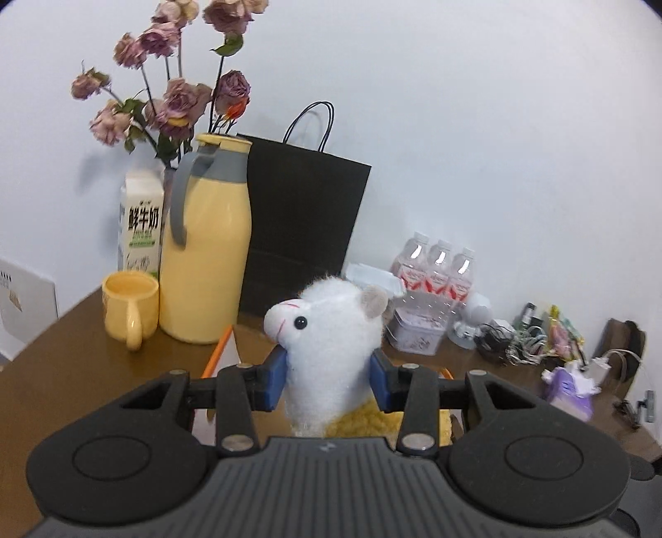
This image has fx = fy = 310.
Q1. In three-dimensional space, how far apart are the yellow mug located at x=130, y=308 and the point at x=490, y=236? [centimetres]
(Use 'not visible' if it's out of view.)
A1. About 75.0 cm

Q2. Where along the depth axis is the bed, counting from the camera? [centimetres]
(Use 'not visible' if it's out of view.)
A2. not visible

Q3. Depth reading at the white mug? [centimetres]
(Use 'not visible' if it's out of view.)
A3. not visible

